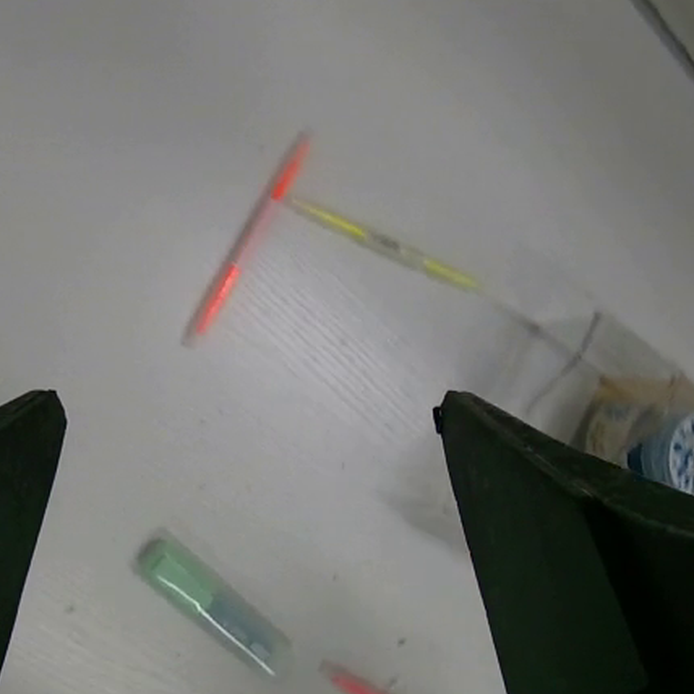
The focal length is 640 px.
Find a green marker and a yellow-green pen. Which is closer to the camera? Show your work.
Green marker: pixel (167, 565), depth ≈ 37.2 cm
Yellow-green pen: pixel (362, 235), depth ≈ 41.3 cm
Comparison: 37.2 < 41.3
Answer: green marker
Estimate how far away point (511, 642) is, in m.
0.108
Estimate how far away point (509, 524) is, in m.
0.109
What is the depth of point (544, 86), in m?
0.459
